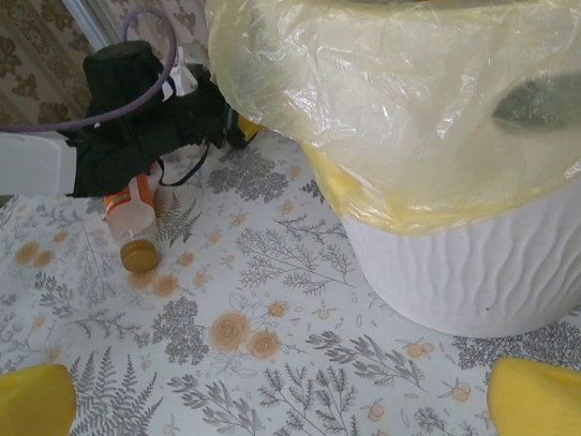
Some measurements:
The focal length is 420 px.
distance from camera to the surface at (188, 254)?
50.0 centimetres

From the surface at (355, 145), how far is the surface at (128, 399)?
36.7 centimetres

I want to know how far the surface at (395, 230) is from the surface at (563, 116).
10.6 centimetres

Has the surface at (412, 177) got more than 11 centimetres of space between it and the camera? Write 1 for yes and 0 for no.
1

